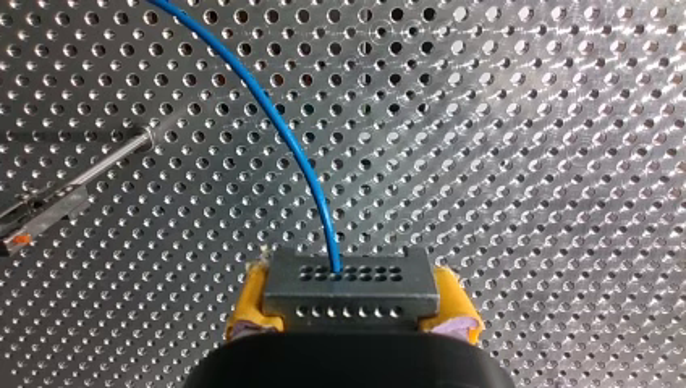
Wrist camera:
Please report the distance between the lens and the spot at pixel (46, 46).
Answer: 33.1 centimetres.
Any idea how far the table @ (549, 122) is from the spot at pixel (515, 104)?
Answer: 2.7 centimetres.
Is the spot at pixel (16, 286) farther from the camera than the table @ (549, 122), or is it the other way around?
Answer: The spot at pixel (16, 286).
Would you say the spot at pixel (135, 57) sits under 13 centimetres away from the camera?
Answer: No.
